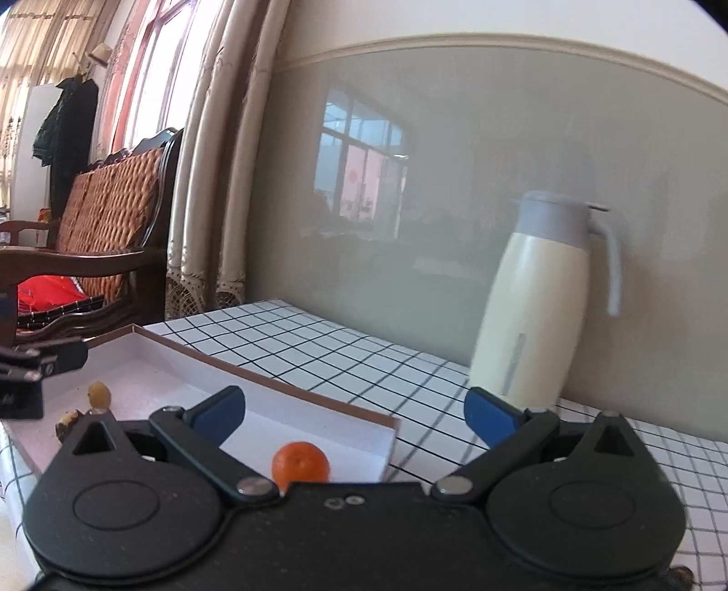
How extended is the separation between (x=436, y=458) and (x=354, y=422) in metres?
0.09

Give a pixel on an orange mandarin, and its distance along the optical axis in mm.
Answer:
(300, 463), 222 mm

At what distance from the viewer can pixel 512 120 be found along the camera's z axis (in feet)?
1.42

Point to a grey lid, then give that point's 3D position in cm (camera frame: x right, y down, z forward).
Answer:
(553, 218), at (22.8, -10.6, 33.6)

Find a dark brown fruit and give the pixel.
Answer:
[68,423]

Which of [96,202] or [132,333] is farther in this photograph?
[96,202]

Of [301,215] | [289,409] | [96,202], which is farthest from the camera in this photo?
[96,202]

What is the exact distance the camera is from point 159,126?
3.864ft

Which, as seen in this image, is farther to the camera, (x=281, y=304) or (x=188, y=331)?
(x=281, y=304)

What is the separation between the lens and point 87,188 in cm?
125.8

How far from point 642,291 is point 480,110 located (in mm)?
378

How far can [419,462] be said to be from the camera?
0.29m

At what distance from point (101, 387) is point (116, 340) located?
9.2cm

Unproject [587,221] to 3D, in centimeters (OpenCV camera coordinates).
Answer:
(27.5, -10.6, 32.8)

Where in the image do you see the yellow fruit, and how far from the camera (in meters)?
(98, 394), 0.252 meters

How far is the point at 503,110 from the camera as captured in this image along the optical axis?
0.43 meters

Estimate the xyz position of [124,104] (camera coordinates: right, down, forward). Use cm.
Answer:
(-134.8, -119.3, 134.5)

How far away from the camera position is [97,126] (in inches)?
54.08

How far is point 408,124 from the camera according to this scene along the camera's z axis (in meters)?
0.53

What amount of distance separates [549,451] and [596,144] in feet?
1.67

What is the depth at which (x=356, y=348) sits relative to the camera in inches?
20.98
